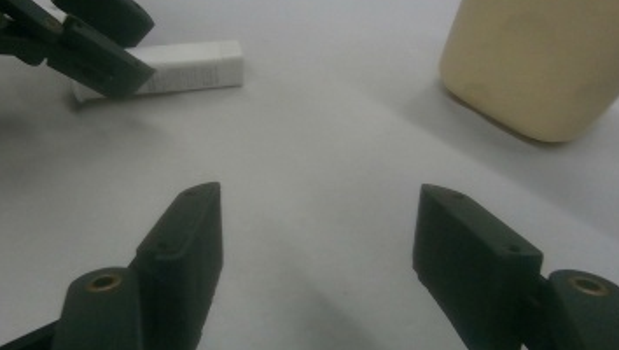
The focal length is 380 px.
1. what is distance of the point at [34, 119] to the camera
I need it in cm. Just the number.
18.8
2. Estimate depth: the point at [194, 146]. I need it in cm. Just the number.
18.8
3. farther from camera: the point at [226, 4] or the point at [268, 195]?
point at [226, 4]
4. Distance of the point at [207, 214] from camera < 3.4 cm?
no
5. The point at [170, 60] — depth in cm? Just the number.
19.8
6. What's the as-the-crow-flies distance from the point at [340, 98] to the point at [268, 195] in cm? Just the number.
8.2
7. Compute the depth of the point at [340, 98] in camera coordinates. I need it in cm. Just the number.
22.2
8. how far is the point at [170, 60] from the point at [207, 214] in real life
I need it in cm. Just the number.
14.3
